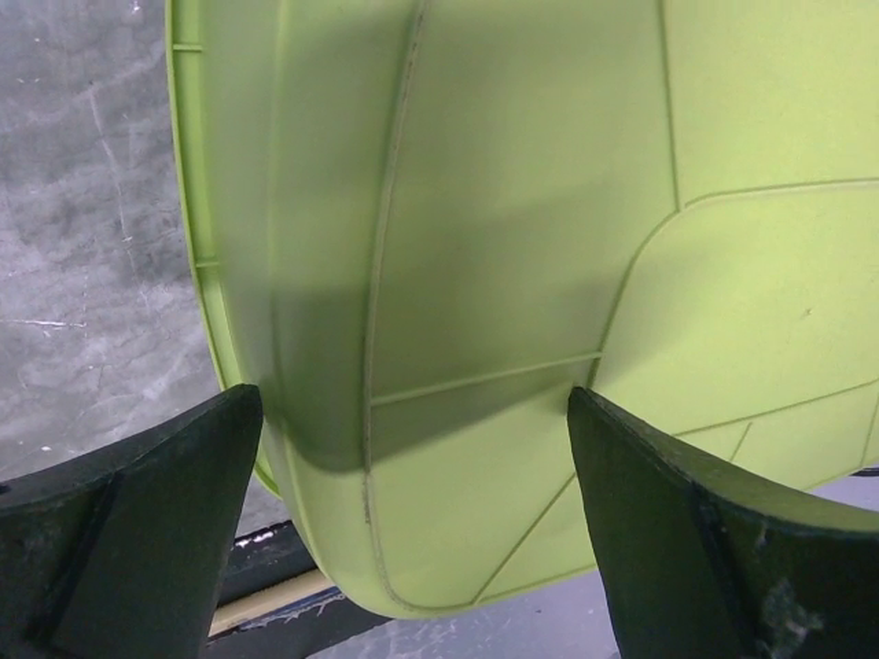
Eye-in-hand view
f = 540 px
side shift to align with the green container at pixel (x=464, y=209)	Right by 4 millimeters.
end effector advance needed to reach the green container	11 millimeters.
